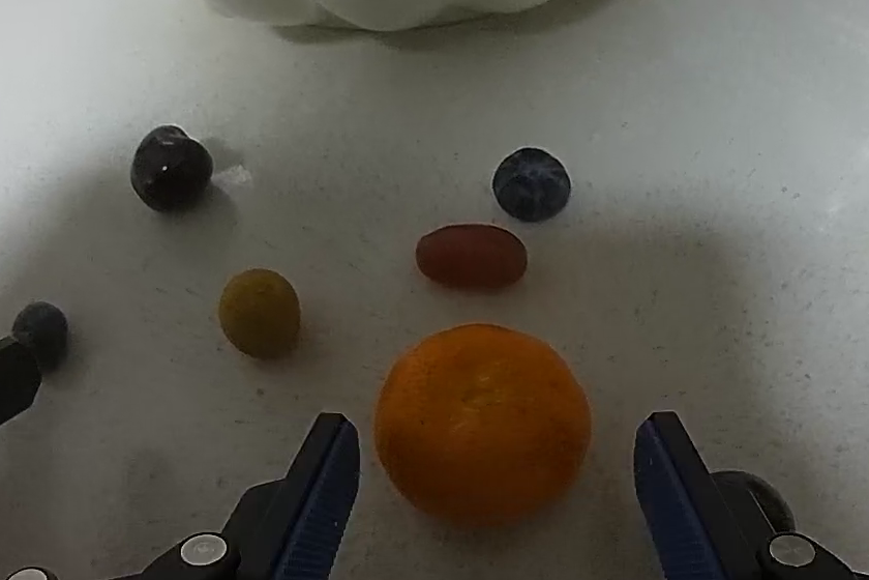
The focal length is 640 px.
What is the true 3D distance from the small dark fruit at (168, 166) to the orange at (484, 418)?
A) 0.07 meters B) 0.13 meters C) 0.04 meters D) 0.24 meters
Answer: B
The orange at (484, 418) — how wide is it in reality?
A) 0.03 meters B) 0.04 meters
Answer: B
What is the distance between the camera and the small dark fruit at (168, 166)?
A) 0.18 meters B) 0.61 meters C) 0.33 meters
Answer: A
